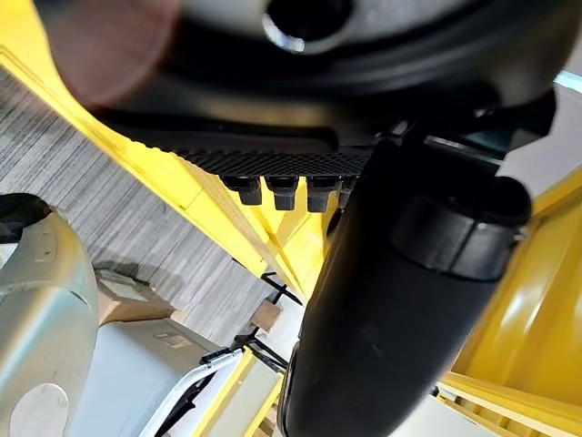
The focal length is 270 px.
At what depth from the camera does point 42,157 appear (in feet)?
1.969

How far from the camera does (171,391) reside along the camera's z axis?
2.017 ft

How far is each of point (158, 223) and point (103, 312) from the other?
32.9 centimetres

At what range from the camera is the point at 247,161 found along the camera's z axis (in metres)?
0.082

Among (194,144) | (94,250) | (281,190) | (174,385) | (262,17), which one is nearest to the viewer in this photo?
(262,17)

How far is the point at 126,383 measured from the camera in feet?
2.097

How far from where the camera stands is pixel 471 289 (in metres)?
0.049

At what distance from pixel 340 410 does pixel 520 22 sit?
0.276 feet

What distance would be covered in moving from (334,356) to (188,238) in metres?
1.158

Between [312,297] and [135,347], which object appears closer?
[312,297]

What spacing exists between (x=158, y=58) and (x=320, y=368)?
7.1 centimetres

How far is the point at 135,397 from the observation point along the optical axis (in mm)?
624

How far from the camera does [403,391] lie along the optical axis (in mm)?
63

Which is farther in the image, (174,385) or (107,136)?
(174,385)

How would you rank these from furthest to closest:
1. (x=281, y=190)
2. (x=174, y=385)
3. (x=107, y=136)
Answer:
(x=174, y=385) → (x=107, y=136) → (x=281, y=190)

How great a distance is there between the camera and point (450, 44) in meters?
0.038

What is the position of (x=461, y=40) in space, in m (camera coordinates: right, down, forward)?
(0.021, -0.026, 0.037)

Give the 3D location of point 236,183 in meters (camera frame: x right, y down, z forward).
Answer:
(-0.032, -0.022, 0.128)

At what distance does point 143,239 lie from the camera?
92.6 centimetres

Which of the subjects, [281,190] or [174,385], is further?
[174,385]

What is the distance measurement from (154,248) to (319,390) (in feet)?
3.473

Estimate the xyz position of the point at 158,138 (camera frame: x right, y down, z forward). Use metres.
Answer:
(-0.032, -0.020, 0.061)

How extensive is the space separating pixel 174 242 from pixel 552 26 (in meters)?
1.148
